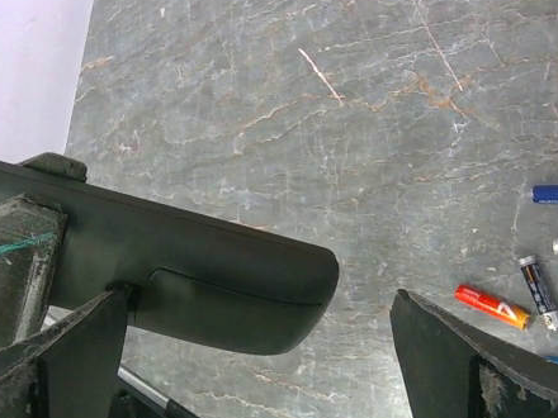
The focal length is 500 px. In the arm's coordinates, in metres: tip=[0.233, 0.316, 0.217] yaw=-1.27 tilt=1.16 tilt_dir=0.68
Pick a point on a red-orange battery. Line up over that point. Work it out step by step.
Red-orange battery: pixel (485, 302)
Where the gripper would land: (263, 305)
Offset right in the image: about 0.010 m
Offset up in the image: about 0.003 m
Image right, in the arm's axes = (cos(yaw), sin(yaw)) = (cos(-1.27), sin(-1.27)) = (0.296, -0.955)
Image up, in the arm's axes = (-sin(yaw), cos(yaw)) = (0.955, 0.296)
Move = offset right * image right + offset up * image up = 0.010 * (0.296, -0.955) + 0.003 * (0.955, 0.296) = (0.006, -0.009) m
Goal = tip + move = (0.233, 0.316) + (0.006, -0.009) = (0.239, 0.307) m
Distance to move = sqrt(0.006^2 + (-0.009)^2) = 0.011 m
Lined up before moving (within 0.02 m)? 0.011 < 0.02, so yes
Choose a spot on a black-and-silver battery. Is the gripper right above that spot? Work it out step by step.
Black-and-silver battery: pixel (543, 300)
Where the gripper would land: (263, 305)
Offset right in the image: about 0.042 m
Offset up in the image: about 0.003 m
Image right, in the arm's axes = (cos(yaw), sin(yaw)) = (cos(-1.27), sin(-1.27)) = (0.296, -0.955)
Image up, in the arm's axes = (-sin(yaw), cos(yaw)) = (0.955, 0.296)
Move = offset right * image right + offset up * image up = 0.042 * (0.296, -0.955) + 0.003 * (0.955, 0.296) = (0.015, -0.039) m
Goal = tip + move = (0.233, 0.316) + (0.015, -0.039) = (0.248, 0.277) m
Distance to move = sqrt(0.015^2 + (-0.039)^2) = 0.042 m
Lined up (within 0.02 m)? 0.042 >= 0.02, so no
